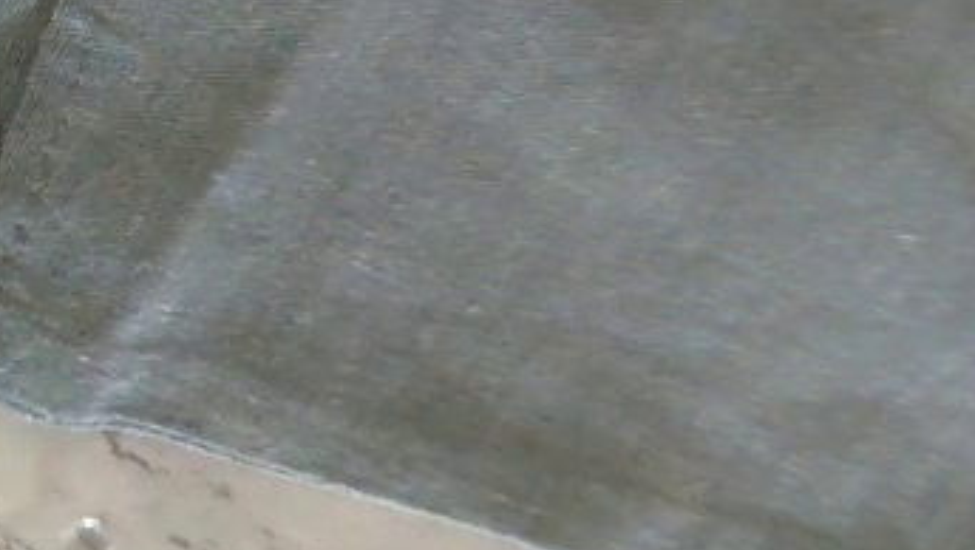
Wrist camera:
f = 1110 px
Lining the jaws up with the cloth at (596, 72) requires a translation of 0.01 m to the right and 0.02 m up.
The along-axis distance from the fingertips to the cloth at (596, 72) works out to 0.05 m.
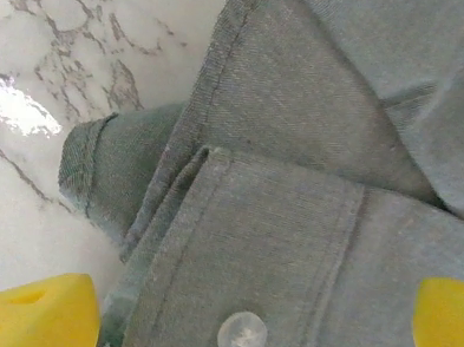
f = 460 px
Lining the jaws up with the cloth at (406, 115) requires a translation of 0.04 m to the right and 0.02 m up.
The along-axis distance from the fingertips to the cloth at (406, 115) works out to 0.05 m.
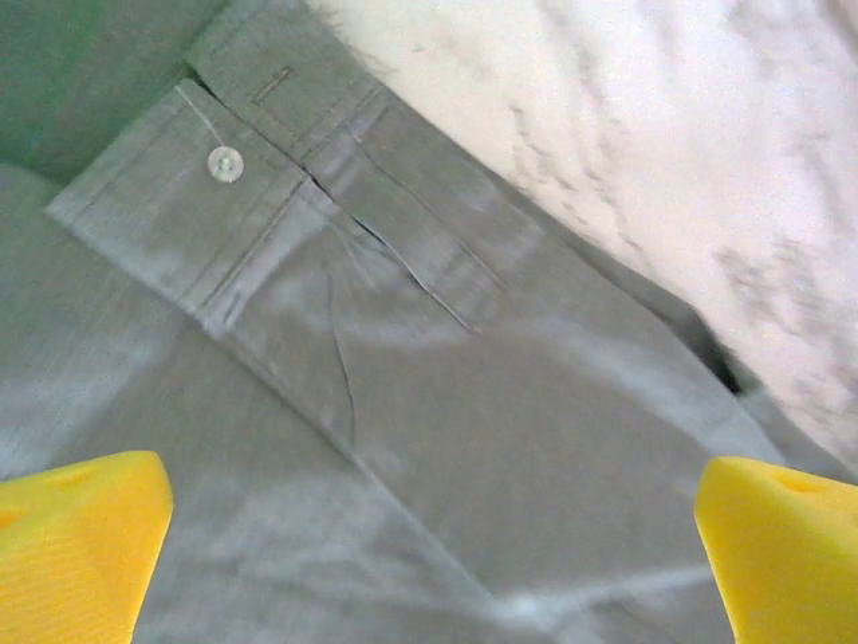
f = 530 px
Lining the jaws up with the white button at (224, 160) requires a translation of 0.08 m to the left and 0.03 m up.
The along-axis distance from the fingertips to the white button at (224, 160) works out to 0.12 m.
